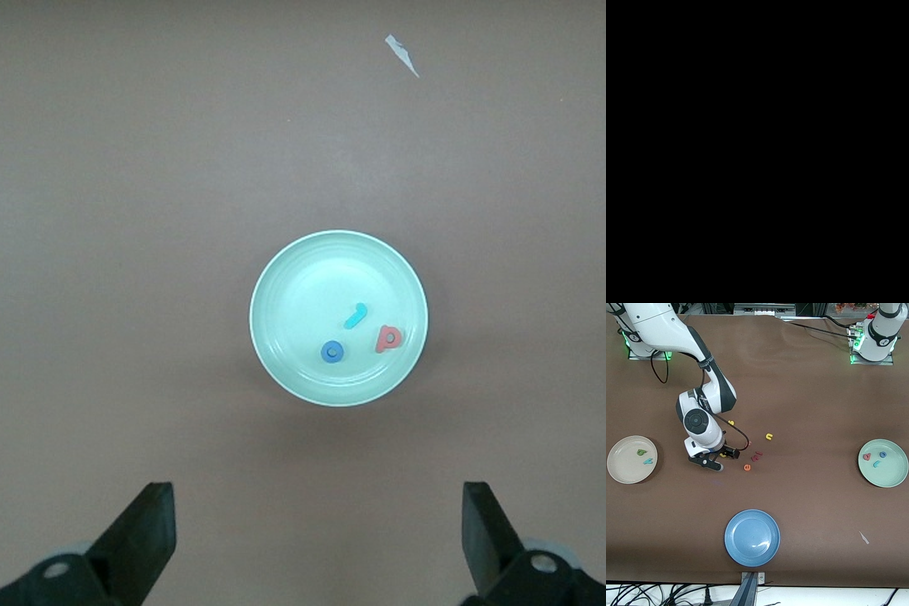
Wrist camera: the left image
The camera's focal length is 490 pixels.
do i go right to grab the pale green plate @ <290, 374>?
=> No
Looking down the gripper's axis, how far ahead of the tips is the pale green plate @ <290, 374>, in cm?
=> That'd be 39 centimetres.
